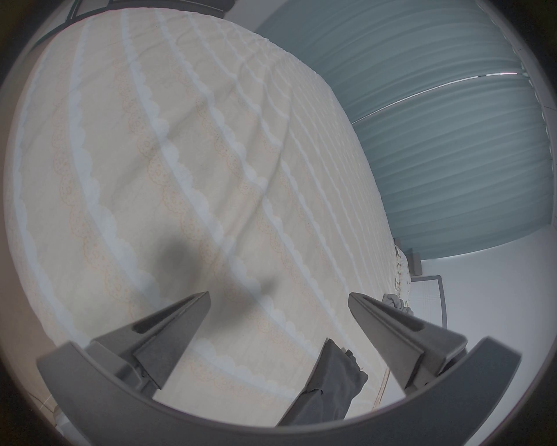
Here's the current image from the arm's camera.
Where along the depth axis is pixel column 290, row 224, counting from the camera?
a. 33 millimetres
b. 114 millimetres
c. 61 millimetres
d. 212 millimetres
d
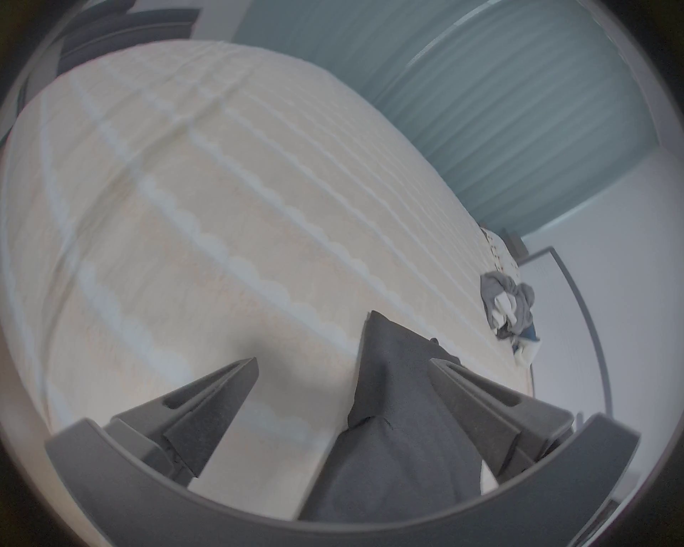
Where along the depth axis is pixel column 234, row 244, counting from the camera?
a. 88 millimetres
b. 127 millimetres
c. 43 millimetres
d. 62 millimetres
b
